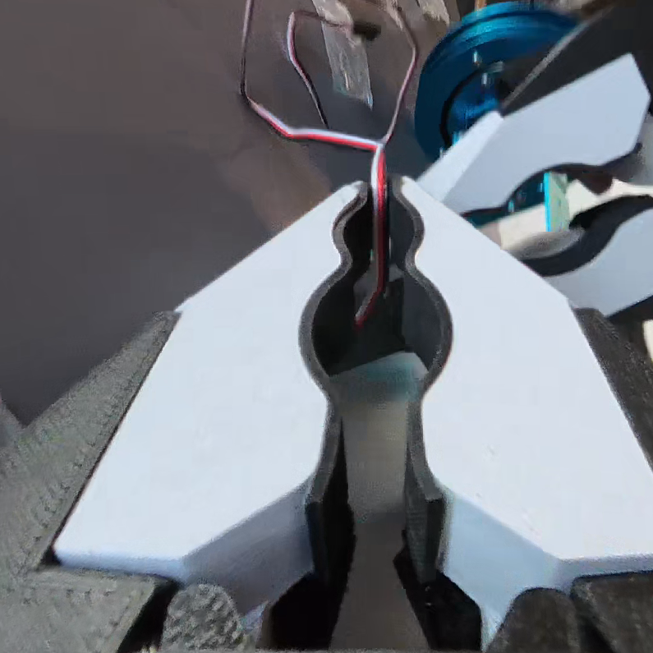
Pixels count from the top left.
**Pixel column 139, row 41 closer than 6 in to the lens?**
No.

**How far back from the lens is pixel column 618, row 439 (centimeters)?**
About 7.5 cm from the camera.

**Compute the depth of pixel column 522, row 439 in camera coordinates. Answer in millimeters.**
77 mm.

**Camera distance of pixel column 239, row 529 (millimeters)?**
71 mm or so.

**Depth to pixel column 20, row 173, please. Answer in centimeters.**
Depth: 13.7 cm.

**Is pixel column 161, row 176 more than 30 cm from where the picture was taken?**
No.

